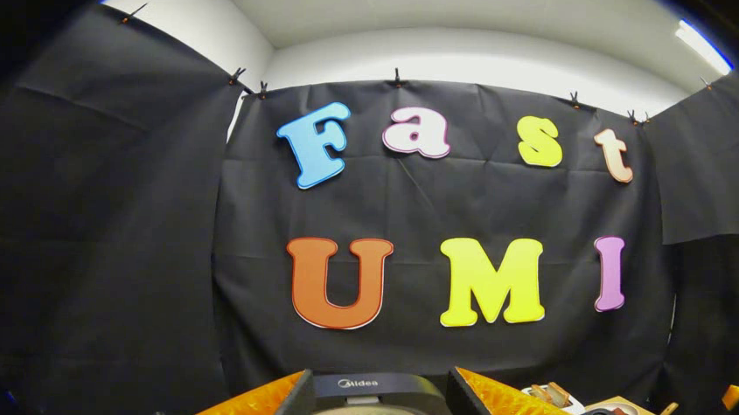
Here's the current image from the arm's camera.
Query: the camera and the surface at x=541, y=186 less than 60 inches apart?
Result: yes
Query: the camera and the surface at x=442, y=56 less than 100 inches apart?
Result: yes
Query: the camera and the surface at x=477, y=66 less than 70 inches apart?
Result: yes
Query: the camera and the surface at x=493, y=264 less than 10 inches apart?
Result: no
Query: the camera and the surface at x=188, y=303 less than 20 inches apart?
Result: no
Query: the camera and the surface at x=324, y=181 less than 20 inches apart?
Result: no
